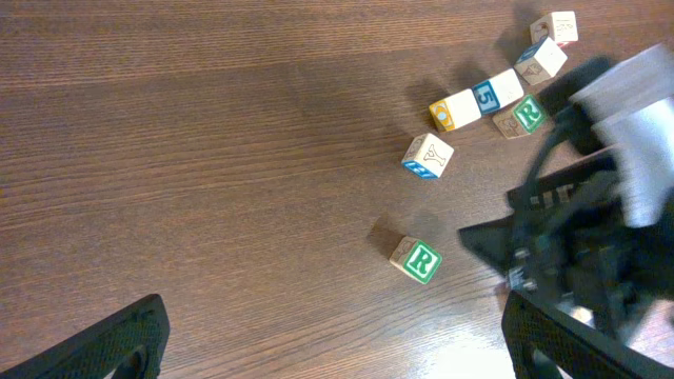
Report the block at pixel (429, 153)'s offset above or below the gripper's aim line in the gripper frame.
Down 3.4 centimetres.
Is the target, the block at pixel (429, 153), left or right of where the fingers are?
Right.
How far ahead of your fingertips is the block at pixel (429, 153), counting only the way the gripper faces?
22.2 centimetres.
